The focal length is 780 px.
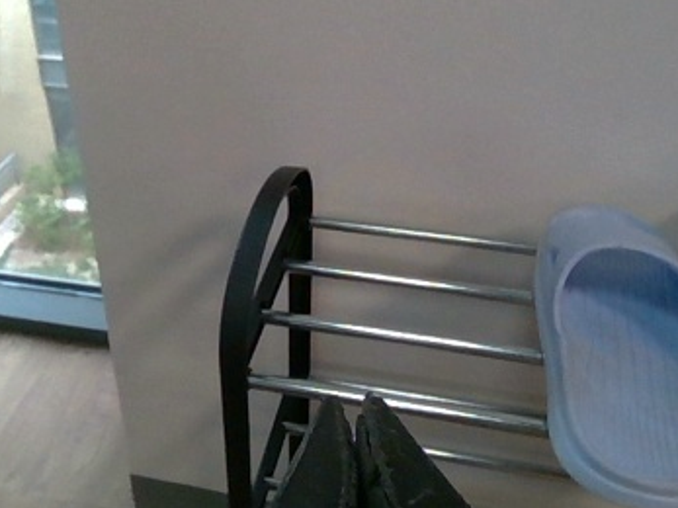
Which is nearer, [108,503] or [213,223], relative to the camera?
[213,223]

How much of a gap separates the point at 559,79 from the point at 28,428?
864 mm

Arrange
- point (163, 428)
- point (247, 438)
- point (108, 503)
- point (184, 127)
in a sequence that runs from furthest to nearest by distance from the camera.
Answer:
point (108, 503) → point (163, 428) → point (184, 127) → point (247, 438)

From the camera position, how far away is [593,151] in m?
0.52

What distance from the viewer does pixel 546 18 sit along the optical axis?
0.48 metres

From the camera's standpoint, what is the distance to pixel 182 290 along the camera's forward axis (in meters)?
0.66

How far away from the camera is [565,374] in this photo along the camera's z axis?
1.338 feet

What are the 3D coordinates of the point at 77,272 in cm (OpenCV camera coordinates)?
(-42.8, 3.0, 124.7)

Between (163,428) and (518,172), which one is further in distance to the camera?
(163,428)

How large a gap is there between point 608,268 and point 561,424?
12.1cm

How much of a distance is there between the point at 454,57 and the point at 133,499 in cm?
62.5

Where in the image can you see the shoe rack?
(417,340)

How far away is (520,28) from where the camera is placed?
0.49 meters

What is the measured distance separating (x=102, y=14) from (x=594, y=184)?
357mm

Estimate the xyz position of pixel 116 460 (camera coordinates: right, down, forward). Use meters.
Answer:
(-0.294, 0.272, 1.011)

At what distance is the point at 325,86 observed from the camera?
0.53 meters

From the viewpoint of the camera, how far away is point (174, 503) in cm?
85.5

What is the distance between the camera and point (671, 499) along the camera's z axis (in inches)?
13.95
